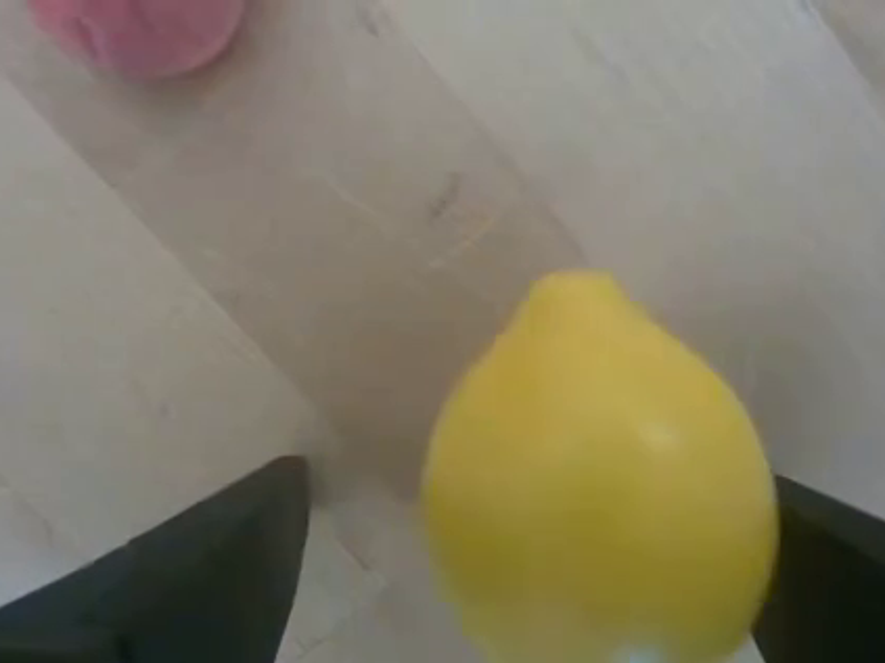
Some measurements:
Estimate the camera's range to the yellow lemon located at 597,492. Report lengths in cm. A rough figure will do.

Roughly 7cm.

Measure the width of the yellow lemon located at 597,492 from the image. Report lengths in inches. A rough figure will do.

Approximately 2in.

